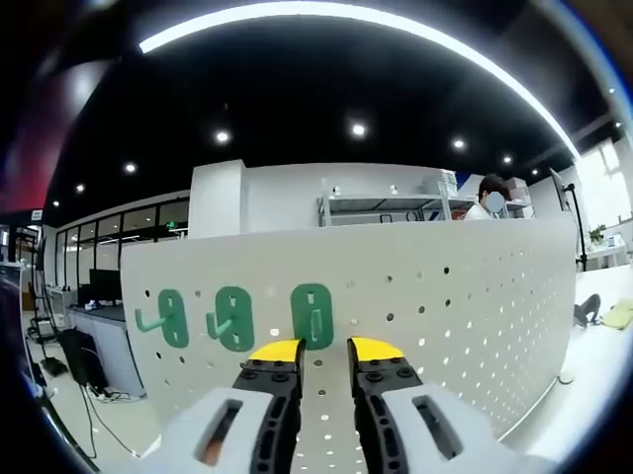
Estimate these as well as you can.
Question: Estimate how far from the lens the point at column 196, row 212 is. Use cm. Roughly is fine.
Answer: About 223 cm

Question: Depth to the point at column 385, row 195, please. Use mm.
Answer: About 2168 mm

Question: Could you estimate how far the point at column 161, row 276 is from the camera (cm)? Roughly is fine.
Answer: About 12 cm

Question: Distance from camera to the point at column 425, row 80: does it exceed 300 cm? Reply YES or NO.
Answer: NO

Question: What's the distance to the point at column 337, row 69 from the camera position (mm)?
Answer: About 1600 mm

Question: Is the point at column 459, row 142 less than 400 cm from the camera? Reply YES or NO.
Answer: YES

